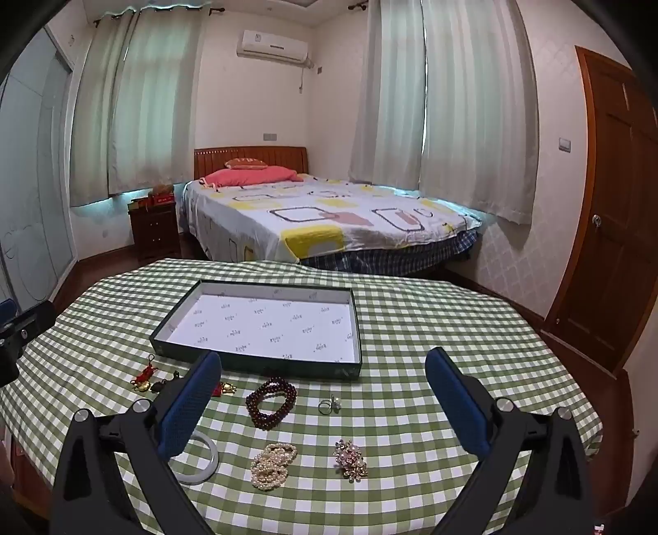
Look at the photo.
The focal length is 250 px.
Guess how far pixel (295,250) is from the lens.
=> roughly 0.73m
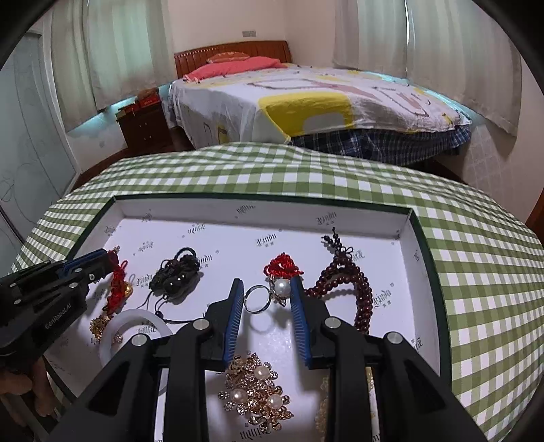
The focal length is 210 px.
Guess how far pixel (432,190) is from the lens.
=> roughly 0.23m
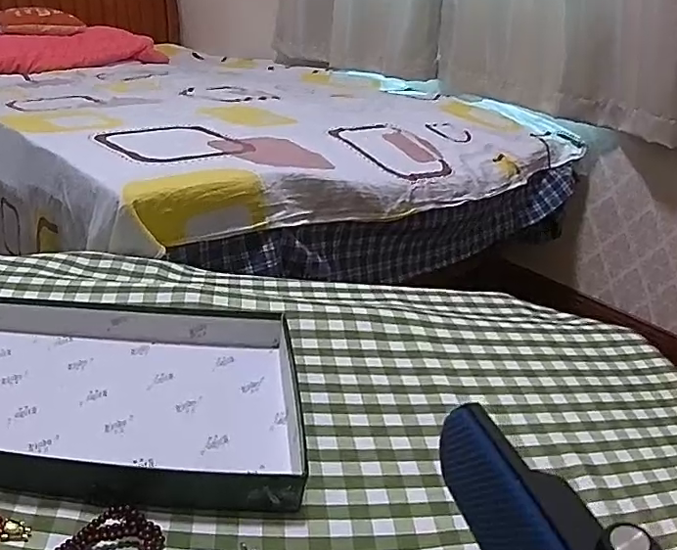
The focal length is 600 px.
Guess how far pixel (301,22) is from the lens.
=> roughly 2.22m
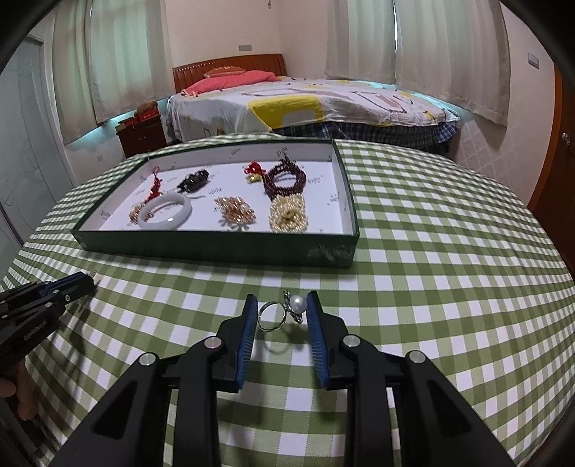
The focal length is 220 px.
Guess how far pixel (306,342) is from the lens.
=> roughly 0.13m
